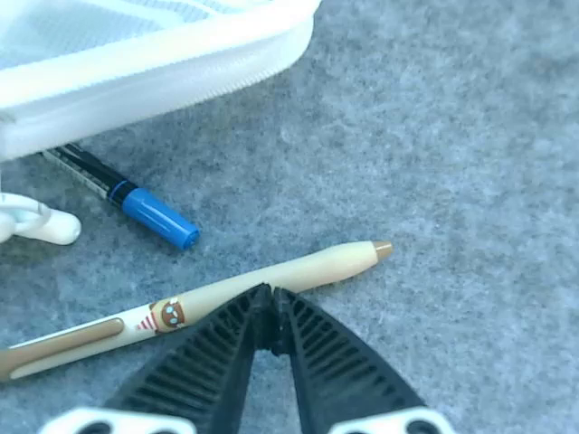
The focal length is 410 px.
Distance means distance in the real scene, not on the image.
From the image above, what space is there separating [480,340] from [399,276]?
3.2 centimetres

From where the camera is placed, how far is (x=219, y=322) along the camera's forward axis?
0.104m

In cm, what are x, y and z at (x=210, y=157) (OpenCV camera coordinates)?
(-3.1, -2.1, 14.3)

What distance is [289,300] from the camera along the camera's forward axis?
11.5 cm

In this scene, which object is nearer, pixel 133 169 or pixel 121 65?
pixel 121 65

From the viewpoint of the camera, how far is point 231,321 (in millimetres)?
107

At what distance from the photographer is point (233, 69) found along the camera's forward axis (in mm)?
117

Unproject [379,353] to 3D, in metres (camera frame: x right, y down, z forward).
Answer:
(0.025, 0.043, 0.130)

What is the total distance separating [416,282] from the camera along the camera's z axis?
132 millimetres

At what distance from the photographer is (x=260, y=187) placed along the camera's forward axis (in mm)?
140

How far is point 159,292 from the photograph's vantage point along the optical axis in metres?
0.137

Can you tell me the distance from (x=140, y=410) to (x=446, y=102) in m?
0.127

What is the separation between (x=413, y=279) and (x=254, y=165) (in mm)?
66

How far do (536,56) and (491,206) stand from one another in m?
0.055

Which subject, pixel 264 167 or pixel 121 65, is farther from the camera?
pixel 264 167

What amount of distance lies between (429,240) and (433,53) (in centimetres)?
6.5

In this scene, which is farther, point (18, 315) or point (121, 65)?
point (18, 315)

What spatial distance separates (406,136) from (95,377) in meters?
0.131

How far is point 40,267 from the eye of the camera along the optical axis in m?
0.141

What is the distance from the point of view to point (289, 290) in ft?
0.421

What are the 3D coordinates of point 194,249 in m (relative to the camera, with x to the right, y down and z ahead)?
(-0.036, 0.011, 0.139)
